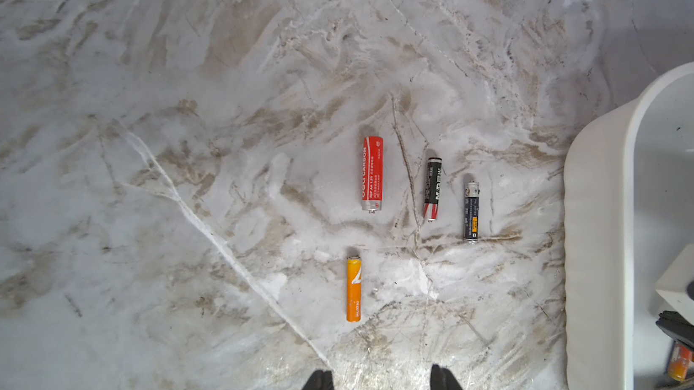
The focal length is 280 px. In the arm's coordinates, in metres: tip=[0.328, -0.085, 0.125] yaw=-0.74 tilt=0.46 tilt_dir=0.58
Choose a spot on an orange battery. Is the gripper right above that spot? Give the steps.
Orange battery: pixel (353, 264)
Where the gripper would land: (364, 292)
Error right in the picture ≈ -0.010 m
Error up in the picture ≈ 0.021 m
Picture right, in the arm's axes = (cos(yaw), sin(yaw)) = (cos(-0.74), sin(-0.74)) = (0.738, -0.674)
Picture up, in the arm's axes = (-sin(yaw), cos(yaw)) = (0.674, 0.738)
Move = error right * picture right + error up * picture up = -0.010 * (0.738, -0.674) + 0.021 * (0.674, 0.738) = (0.007, 0.022) m
Goal = tip + move = (0.328, -0.085) + (0.007, 0.022) = (0.335, -0.063) m
Distance to move = sqrt(0.007^2 + 0.022^2) = 0.023 m
Lined up (within 0.02 m)? 0.023 >= 0.02, so no
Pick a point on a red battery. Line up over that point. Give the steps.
Red battery: pixel (372, 144)
Where the gripper would land: (364, 292)
Error right in the picture ≈ 0.005 m
Error up in the picture ≈ 0.098 m
Picture right, in the arm's axes = (cos(yaw), sin(yaw)) = (cos(-0.74), sin(-0.74)) = (0.738, -0.674)
Picture up, in the arm's axes = (-sin(yaw), cos(yaw)) = (0.674, 0.738)
Move = error right * picture right + error up * picture up = 0.005 * (0.738, -0.674) + 0.098 * (0.674, 0.738) = (0.070, 0.069) m
Goal = tip + move = (0.328, -0.085) + (0.070, 0.069) = (0.398, -0.016) m
Distance to move = sqrt(0.070^2 + 0.069^2) = 0.098 m
Lined up before moving (within 0.02 m)? 0.098 >= 0.02, so no
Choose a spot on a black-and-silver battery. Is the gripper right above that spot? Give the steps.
Black-and-silver battery: pixel (471, 192)
Where the gripper would land: (364, 292)
Error right in the picture ≈ 0.077 m
Error up in the picture ≈ 0.069 m
Picture right, in the arm's axes = (cos(yaw), sin(yaw)) = (cos(-0.74), sin(-0.74)) = (0.738, -0.674)
Picture up, in the arm's axes = (-sin(yaw), cos(yaw)) = (0.674, 0.738)
Move = error right * picture right + error up * picture up = 0.077 * (0.738, -0.674) + 0.069 * (0.674, 0.738) = (0.103, -0.001) m
Goal = tip + move = (0.328, -0.085) + (0.103, -0.001) = (0.431, -0.086) m
Distance to move = sqrt(0.103^2 + (-0.001)^2) = 0.103 m
Lined up (within 0.02 m)? 0.103 >= 0.02, so no
